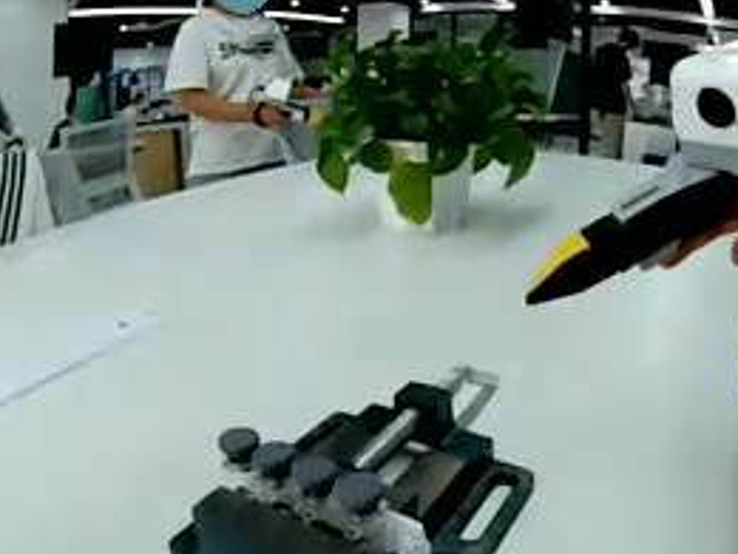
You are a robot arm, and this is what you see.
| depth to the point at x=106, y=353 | 50.3 centimeters |
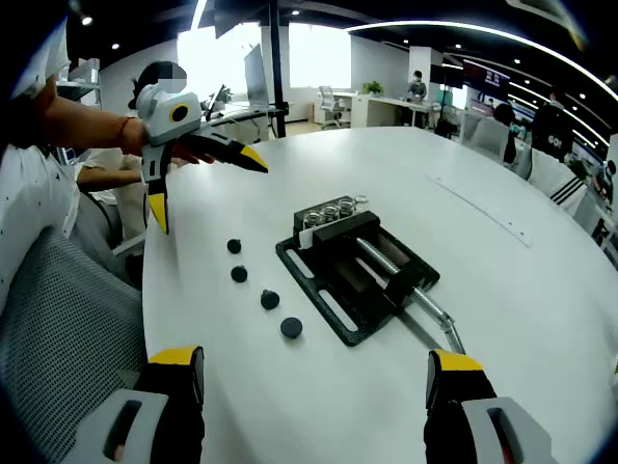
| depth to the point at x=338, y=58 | 376.4 centimeters |
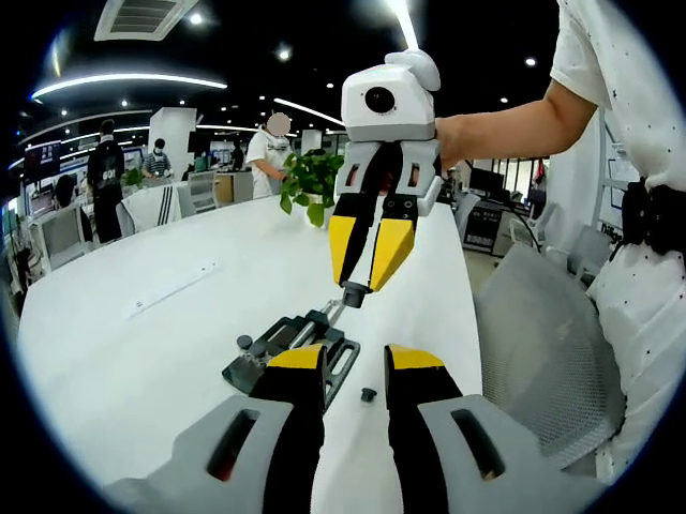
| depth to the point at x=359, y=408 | 21.3 centimeters |
